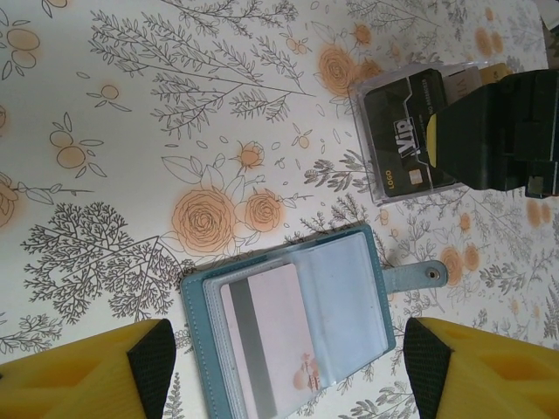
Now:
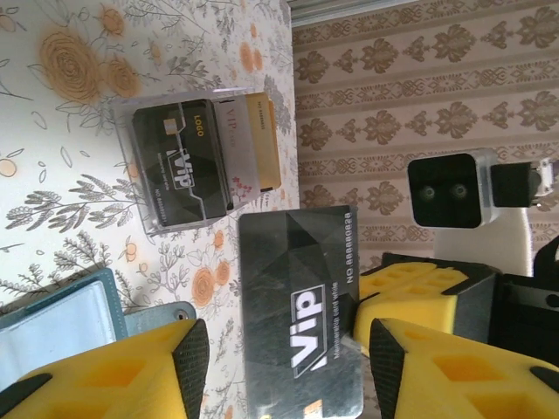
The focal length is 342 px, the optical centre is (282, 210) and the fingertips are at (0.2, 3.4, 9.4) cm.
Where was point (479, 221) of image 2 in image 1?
out of view
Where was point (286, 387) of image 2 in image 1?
out of view
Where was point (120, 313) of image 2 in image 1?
[378, 265]
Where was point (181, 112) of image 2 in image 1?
[408, 83]
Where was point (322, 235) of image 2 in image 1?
out of view
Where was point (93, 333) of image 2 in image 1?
[359, 272]
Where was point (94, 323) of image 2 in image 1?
[360, 265]
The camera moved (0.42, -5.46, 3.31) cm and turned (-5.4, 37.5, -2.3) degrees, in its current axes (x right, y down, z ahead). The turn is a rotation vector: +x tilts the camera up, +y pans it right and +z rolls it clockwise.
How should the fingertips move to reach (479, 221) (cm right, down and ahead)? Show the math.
Match in image 1: out of view, so can't triangulate
Depth ≈ 17.0 cm
Right of the camera = (x − centre x) × depth / focal length = (479 − 282) × 17.0 / 342 = 9.8 cm
Down from the camera = (y − centre y) × depth / focal length = (221 − 210) × 17.0 / 342 = 0.5 cm
Offset = (right, down, depth) − fingertips = (9.8, 0.5, 17.0) − (0.2, 3.4, 9.4) = (9.6, -2.9, 7.6) cm
Would the fingertips close on that exact spot? no
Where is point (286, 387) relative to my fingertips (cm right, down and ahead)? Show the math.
Match in image 1: out of view, so can't triangulate
Depth ≈ 11.4 cm
Right of the camera = (x − centre x) × depth / focal length = (286 − 282) × 11.4 / 342 = 0.1 cm
Down from the camera = (y − centre y) × depth / focal length = (387 − 210) × 11.4 / 342 = 5.9 cm
Offset = (right, down, depth) − fingertips = (0.1, 5.9, 11.4) − (0.2, 3.4, 9.4) = (-0.1, 2.5, 2.0) cm
Would the fingertips close on that exact spot? no
